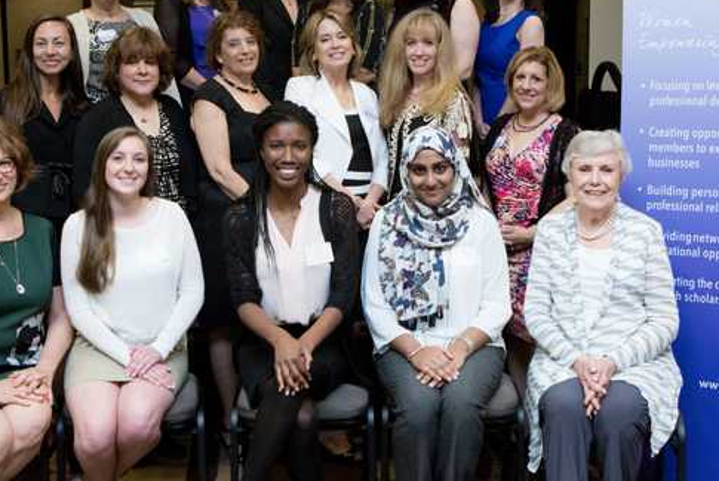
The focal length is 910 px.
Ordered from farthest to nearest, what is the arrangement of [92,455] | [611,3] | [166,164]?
[611,3], [166,164], [92,455]

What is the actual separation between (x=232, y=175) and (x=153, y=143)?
1.01 ft

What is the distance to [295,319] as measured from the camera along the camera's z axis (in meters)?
3.06

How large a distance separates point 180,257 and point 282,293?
356 mm

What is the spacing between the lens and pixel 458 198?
302 cm

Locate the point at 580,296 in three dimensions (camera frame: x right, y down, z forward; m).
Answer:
(0.70, 0.18, 2.93)

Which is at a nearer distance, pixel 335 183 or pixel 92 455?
pixel 92 455

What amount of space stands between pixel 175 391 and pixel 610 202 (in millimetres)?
1519

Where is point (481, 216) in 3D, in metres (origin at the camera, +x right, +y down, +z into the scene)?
(0.40, -0.08, 3.03)

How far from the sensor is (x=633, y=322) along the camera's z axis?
9.60ft

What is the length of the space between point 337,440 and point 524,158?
4.32 feet

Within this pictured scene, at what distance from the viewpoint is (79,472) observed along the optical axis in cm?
341

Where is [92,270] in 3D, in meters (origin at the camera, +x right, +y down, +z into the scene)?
(-0.84, 0.10, 2.89)

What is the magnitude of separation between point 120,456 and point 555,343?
4.63ft

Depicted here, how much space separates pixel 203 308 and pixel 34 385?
779 millimetres

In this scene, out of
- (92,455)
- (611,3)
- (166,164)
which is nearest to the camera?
(92,455)

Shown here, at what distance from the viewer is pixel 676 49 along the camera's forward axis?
123 inches

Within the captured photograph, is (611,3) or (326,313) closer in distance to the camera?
(326,313)

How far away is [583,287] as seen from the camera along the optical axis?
9.62 ft

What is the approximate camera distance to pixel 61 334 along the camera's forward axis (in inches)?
116

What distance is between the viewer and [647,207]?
10.6 feet

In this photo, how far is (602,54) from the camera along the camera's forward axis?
6.53 m

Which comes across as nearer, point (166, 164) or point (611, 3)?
point (166, 164)
